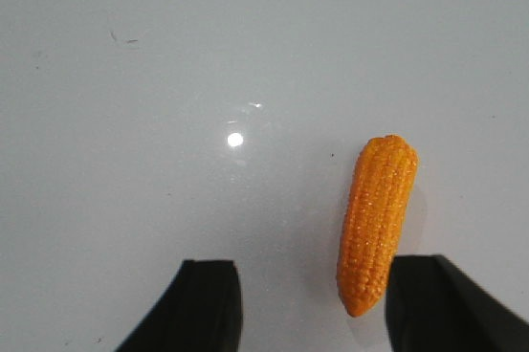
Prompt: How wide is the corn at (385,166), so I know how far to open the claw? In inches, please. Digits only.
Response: 1.6

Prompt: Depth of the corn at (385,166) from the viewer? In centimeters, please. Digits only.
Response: 34.6

